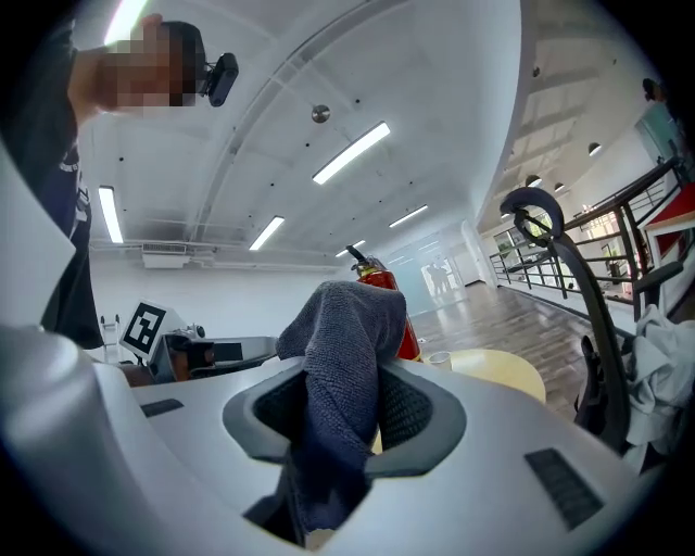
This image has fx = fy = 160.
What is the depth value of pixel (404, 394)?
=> Estimated at 7 cm.
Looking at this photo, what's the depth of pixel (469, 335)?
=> About 207 cm.
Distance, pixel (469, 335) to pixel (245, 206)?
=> My estimate is 484 cm.
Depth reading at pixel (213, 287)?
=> 330 cm or so.
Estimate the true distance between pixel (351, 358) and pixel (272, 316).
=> It comes to 471 cm.
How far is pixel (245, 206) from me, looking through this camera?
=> Somewhere near 312 cm.
